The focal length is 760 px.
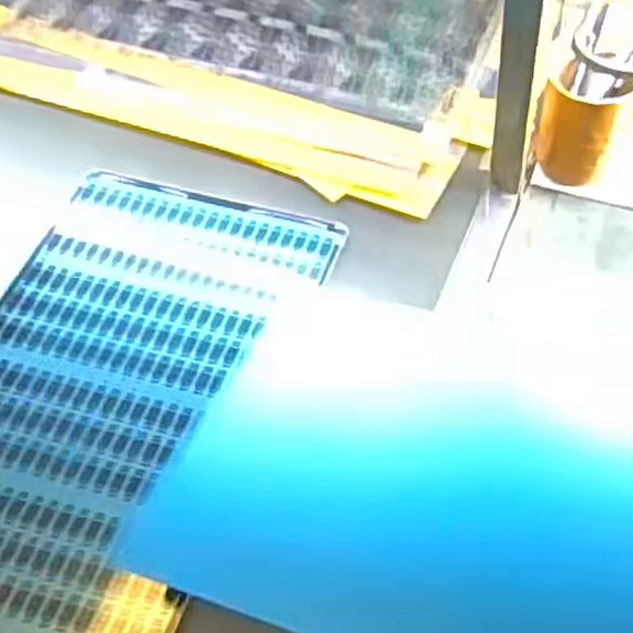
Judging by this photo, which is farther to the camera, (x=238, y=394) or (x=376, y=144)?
(x=376, y=144)

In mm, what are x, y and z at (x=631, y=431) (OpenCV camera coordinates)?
(241, 88, 546)

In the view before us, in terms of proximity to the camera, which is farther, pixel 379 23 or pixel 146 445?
pixel 379 23

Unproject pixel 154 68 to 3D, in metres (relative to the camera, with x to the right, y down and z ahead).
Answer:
(-0.157, -0.253, 0.845)

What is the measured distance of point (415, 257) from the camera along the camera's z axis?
68.2 cm

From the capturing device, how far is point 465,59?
80.3cm

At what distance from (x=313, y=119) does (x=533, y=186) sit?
0.226m

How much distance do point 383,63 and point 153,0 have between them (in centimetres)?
27.4

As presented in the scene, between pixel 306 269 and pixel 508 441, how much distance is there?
23.4 cm

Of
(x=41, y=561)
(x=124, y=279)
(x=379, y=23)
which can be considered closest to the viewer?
(x=41, y=561)

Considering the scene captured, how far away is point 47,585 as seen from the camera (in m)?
0.561

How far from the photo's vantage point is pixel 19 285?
71.2 centimetres

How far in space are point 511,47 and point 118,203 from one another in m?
0.383

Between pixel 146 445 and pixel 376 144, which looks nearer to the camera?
pixel 146 445

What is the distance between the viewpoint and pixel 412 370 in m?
0.631

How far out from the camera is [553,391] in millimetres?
597

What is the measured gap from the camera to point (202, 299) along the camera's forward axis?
26.89 inches

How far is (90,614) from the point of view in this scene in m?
0.545

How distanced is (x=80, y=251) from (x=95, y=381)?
0.466ft

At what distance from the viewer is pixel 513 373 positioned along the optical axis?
613mm

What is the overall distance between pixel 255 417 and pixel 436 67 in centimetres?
42.0

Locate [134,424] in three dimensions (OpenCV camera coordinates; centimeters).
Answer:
(-13.4, 8.4, 62.2)

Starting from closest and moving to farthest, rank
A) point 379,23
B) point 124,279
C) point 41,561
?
point 41,561 → point 124,279 → point 379,23
